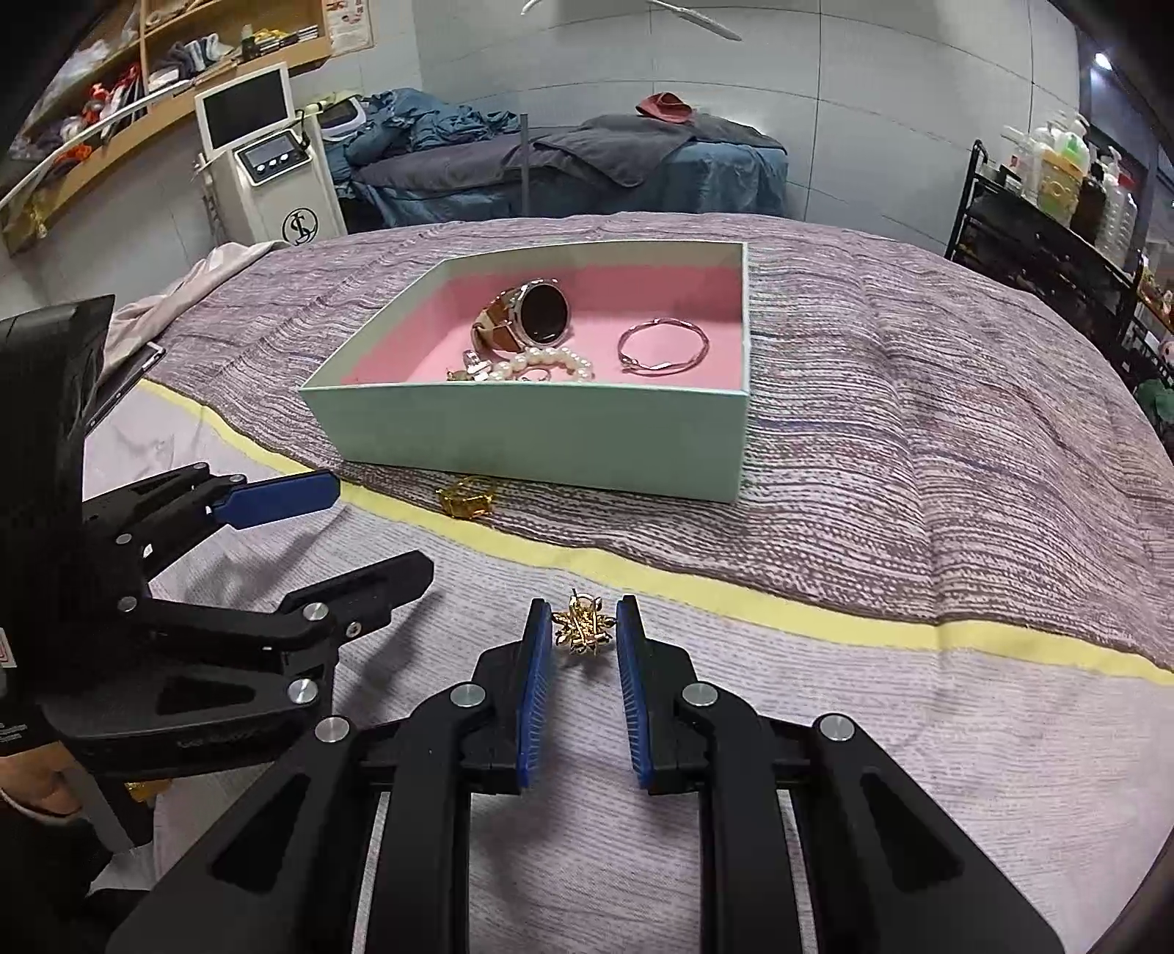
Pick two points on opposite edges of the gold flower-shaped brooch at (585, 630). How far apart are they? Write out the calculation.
Actual size ≈ 1.5 cm
Endpoints: (567, 607), (599, 648)
Size in pixels = √((599 − 567)² + (648 − 607)²) = 52 px
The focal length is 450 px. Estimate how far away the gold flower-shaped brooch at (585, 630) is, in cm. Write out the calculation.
Distance from the camera = focal length × actual size ÷ size in pixels = 450 × 1.5 ÷ 52 = 13.0 cm
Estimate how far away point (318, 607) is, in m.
0.102
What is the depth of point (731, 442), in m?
0.136
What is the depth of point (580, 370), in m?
0.219
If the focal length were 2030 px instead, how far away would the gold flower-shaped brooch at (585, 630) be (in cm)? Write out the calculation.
Distance from the camera = focal length × actual size ÷ size in pixels = 2030 × 1.5 ÷ 52 = 58.6 cm
